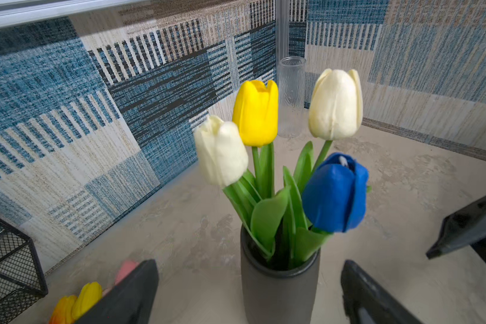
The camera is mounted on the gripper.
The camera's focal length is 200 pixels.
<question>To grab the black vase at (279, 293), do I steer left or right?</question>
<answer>Looks like right.</answer>
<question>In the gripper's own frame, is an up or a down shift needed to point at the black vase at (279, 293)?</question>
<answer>In the end effector's frame, the vertical direction toward the black vase at (279, 293) is down.</answer>
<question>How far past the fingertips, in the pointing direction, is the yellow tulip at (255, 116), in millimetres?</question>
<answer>71 millimetres more.</answer>
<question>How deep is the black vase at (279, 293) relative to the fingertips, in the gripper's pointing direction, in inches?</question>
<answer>Roughly 1.5 inches.</answer>
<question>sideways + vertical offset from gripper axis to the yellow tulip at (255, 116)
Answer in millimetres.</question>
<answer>The gripper should go 7 millimetres right and 51 millimetres up.</answer>
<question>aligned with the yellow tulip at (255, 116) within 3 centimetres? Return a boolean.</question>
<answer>False</answer>
